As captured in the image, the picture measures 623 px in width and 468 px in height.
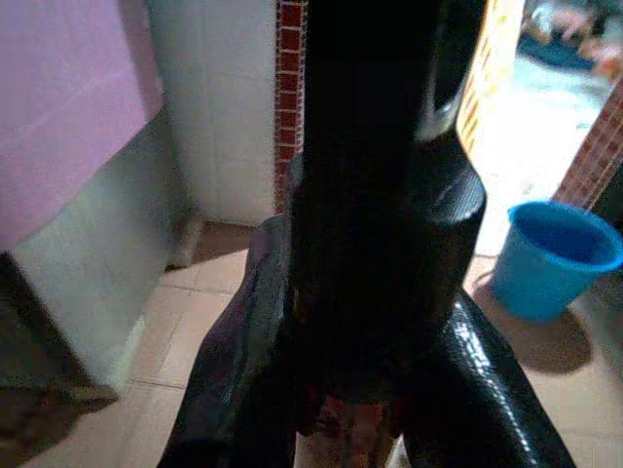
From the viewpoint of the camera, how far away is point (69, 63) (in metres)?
0.602

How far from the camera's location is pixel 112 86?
71.4cm

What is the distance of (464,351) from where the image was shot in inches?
2.39

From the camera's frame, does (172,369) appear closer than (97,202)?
No

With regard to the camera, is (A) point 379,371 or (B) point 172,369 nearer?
(A) point 379,371

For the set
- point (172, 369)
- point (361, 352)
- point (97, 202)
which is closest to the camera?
point (361, 352)

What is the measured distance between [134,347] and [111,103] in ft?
1.709

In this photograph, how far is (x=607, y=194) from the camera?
106.9 cm

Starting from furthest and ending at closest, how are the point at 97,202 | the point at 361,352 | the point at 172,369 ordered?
1. the point at 172,369
2. the point at 97,202
3. the point at 361,352

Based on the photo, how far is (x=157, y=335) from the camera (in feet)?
3.065

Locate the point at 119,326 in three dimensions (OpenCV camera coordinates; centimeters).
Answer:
(-40.4, 19.4, 82.0)

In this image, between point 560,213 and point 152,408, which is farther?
point 560,213

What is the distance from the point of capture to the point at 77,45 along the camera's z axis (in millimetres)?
616

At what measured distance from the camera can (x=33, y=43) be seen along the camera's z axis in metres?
0.536

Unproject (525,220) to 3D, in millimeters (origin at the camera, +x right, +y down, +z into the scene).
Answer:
(560, -30, 1059)

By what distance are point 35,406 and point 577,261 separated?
1296mm

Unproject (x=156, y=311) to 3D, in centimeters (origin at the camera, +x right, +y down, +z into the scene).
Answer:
(-39.1, 19.5, 98.0)

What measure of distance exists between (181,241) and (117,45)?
1.693ft

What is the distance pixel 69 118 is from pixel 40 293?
27.0 centimetres

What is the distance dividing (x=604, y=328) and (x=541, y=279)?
0.282 m

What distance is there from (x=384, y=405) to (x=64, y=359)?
810 mm

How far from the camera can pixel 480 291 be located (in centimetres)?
110.2

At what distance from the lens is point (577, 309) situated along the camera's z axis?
1074 millimetres
